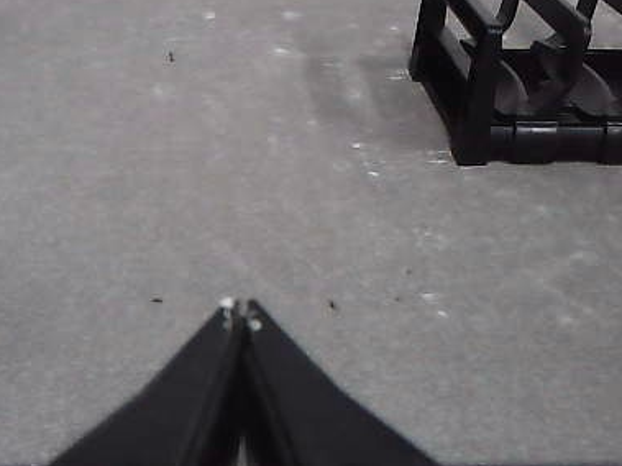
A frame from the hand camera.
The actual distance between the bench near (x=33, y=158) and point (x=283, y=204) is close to 13.7 centimeters.
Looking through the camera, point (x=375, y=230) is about 36.1 centimeters away.
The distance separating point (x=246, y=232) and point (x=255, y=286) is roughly 3.8 centimeters.
